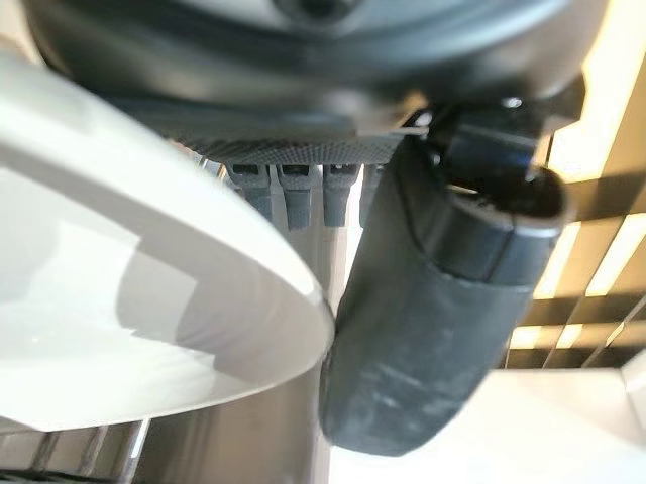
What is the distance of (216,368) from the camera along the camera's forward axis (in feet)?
0.474

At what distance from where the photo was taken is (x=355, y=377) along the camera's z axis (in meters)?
0.075

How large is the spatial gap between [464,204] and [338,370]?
0.055 meters

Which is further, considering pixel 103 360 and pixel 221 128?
pixel 103 360

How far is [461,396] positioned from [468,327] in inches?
0.84

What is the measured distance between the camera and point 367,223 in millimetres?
68

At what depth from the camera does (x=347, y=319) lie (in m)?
0.077

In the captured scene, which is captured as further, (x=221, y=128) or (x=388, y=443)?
(x=388, y=443)

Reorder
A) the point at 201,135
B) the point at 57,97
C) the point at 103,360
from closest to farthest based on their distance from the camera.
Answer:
the point at 57,97
the point at 201,135
the point at 103,360

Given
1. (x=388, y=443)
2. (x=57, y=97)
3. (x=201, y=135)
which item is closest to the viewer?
(x=57, y=97)

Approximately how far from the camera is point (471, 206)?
0.155 ft

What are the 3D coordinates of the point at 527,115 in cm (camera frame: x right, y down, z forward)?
(3.1, -2.2, 4.9)

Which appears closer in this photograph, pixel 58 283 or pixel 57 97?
pixel 57 97

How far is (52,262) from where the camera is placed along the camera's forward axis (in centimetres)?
10.7

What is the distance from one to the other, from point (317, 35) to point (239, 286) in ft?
0.300

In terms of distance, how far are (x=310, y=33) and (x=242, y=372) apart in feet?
0.444

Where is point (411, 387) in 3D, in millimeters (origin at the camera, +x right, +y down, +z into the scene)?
(17, 30, 69)

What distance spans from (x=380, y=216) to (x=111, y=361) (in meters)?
0.148

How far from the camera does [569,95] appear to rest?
0.164ft

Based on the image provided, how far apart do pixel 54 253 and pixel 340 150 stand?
10.5 cm

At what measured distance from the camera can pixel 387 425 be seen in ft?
0.258

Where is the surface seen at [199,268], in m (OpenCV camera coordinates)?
(-0.051, 0.005, 0.115)

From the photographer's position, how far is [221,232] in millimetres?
54
